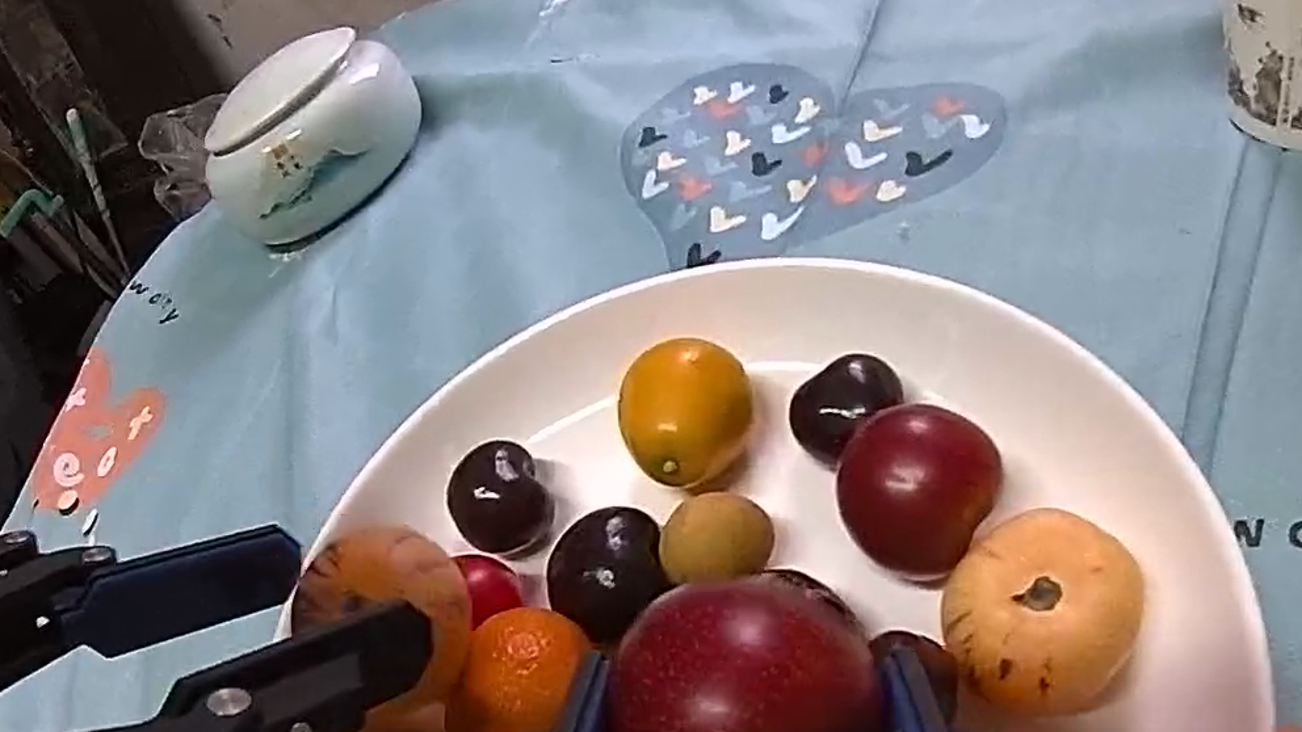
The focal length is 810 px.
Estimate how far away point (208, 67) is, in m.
1.176
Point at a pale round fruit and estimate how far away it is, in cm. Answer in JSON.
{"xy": [1041, 605], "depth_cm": 15.7}
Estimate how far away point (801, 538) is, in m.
0.213
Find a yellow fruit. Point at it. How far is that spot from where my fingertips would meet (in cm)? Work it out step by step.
Where the fingertips would meet: pixel (757, 693), depth ≈ 12.9 cm
Yellow fruit: pixel (684, 403), depth ≈ 20.7 cm
Forward = object depth − fingertip depth = 20.7 − 12.9 = 7.8 cm
Right of the fingertips ≈ -1.8 cm
Down from the fingertips ≈ -5.4 cm
Straight-line distance = √(forward² + right² + down²) = √(7.8² + (-1.8)² + (-5.4)²) = 9.7 cm
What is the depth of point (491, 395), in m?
0.241
